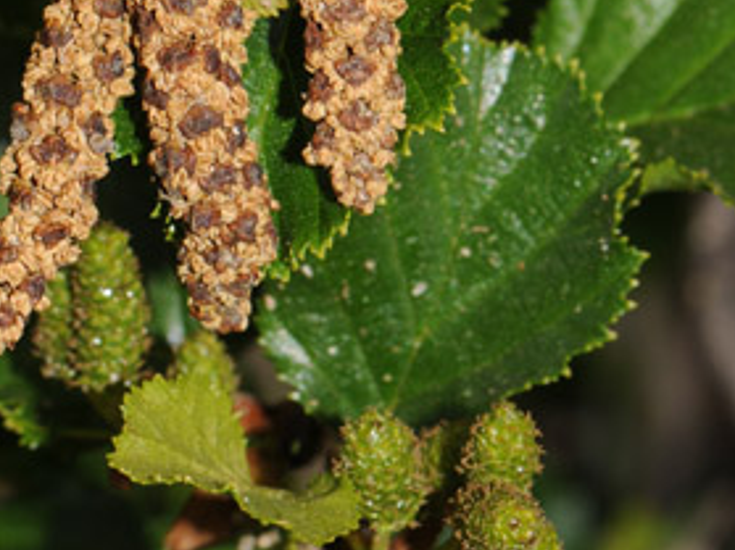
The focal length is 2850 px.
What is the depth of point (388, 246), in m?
0.27
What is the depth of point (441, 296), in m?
0.27
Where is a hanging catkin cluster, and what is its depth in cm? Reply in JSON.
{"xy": [204, 22], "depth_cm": 23.1}
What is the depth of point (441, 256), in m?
0.27
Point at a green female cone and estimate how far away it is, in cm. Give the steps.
Position in the image: (96, 317)
Endpoints: (82, 388), (114, 225)
Apparent size = sqrt((114 - 82)**2 + (388 - 225)**2) = 166 px
True size ~ 1.5 cm
Depth = focal length * true size / apparent size = 2850 * 1.5 / 166 = 25.8 cm
